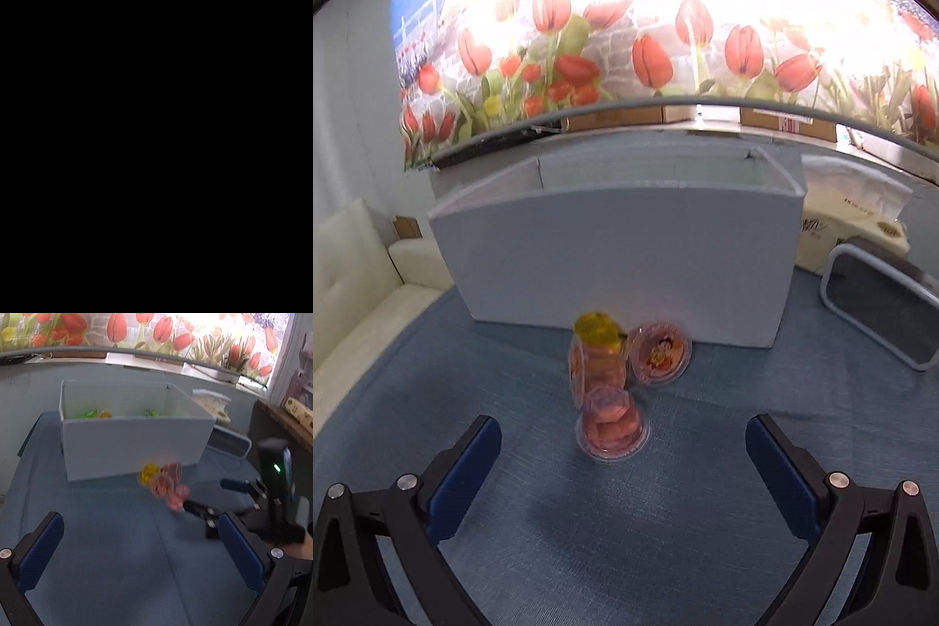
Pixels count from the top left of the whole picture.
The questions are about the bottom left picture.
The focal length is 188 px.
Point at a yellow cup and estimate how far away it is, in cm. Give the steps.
Pixel: (148, 473)
Edge pixels: (140, 484), (155, 464)
Size in the image = √((155 - 140)² + (484 - 464)²) = 25 px
Actual size ≈ 4.5 cm
Distance = focal length × actual size / size in the image = 188 × 4.5 / 25 = 33.8 cm
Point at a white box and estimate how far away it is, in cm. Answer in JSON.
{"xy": [133, 443], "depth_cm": 30.8}
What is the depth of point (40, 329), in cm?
38.1
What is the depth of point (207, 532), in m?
0.186
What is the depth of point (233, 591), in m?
0.201
